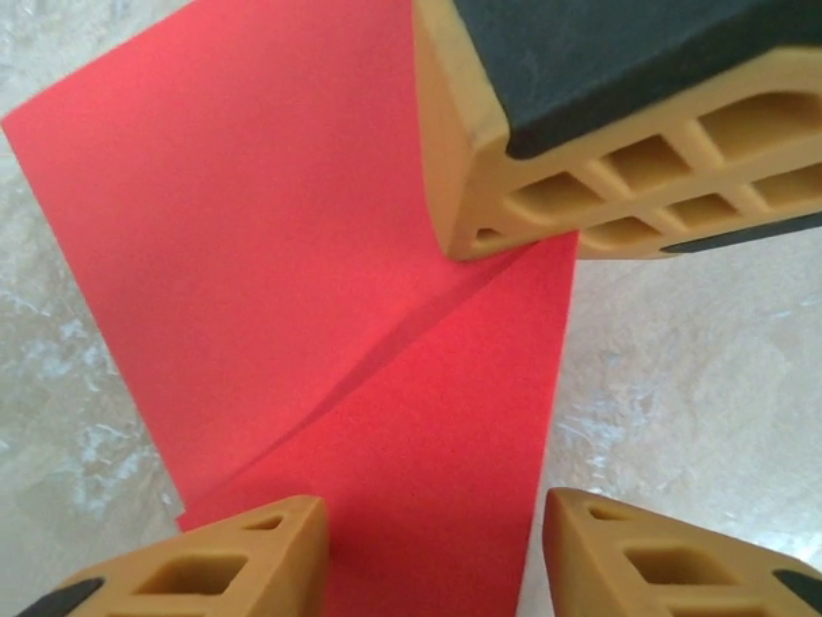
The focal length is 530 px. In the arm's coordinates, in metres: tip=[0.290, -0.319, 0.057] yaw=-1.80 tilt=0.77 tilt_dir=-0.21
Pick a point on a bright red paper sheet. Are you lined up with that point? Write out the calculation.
Bright red paper sheet: pixel (223, 172)
Going straight down, the gripper lands at: (431, 513)
Error right in the image ≈ -0.059 m
Error up in the image ≈ 0.090 m
Image right, in the arm's axes = (cos(yaw), sin(yaw)) = (cos(-1.80), sin(-1.80)) = (-0.227, -0.974)
Image up, in the arm's axes = (-sin(yaw), cos(yaw)) = (0.974, -0.227)
Move = error right · image right + error up · image up = -0.059 · (-0.227, -0.974) + 0.090 · (0.974, -0.227) = (0.101, 0.037) m
Target = tip + move = (0.290, -0.319) + (0.101, 0.037) = (0.391, -0.282) m
Distance to move = √(0.101² + 0.037²) = 0.108 m
Lined up (within 0.02 m)? 0.108 ≥ 0.02, so no
